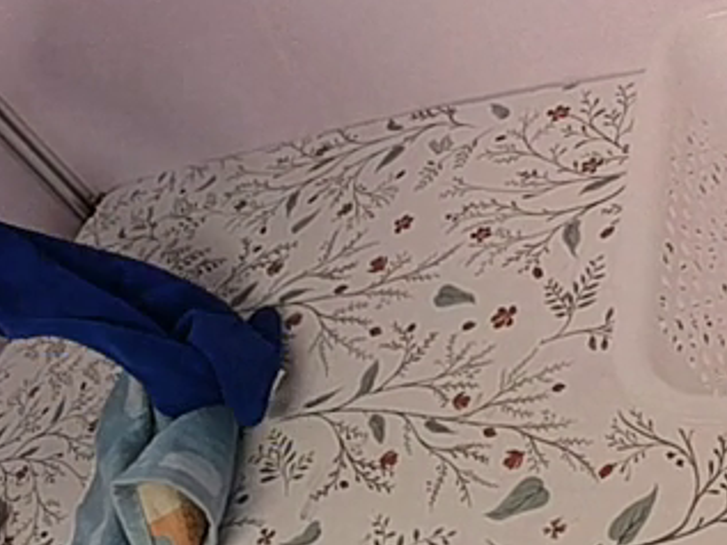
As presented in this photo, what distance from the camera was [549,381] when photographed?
1.363ft

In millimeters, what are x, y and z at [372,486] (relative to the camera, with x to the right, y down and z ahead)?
(6, 121, 429)

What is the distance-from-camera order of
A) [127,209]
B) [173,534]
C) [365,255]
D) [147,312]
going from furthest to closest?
[127,209]
[365,255]
[147,312]
[173,534]

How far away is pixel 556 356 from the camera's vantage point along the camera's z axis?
0.424 meters

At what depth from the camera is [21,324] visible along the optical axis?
44.7cm

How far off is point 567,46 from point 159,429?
1.348ft

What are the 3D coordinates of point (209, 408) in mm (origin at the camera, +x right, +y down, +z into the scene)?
(-99, 88, 494)

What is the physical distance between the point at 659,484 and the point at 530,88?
0.371 metres

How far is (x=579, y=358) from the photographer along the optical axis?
0.415m

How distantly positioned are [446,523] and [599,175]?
0.833 ft

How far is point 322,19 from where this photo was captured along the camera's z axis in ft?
2.096

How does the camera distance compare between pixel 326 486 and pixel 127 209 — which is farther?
pixel 127 209

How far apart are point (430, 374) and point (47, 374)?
43.6 cm

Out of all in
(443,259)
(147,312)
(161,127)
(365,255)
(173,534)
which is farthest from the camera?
(161,127)

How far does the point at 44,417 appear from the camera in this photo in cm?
66.8

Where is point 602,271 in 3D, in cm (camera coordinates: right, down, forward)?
(14.1, -0.2, 44.9)

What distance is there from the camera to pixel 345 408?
0.484 metres

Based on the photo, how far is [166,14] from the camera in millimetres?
694

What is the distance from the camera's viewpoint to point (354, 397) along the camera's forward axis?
1.592ft

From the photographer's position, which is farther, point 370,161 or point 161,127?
point 161,127

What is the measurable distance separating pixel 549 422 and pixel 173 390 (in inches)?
9.23

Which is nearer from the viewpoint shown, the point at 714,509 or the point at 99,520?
the point at 714,509

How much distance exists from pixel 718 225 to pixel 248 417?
12.34 inches
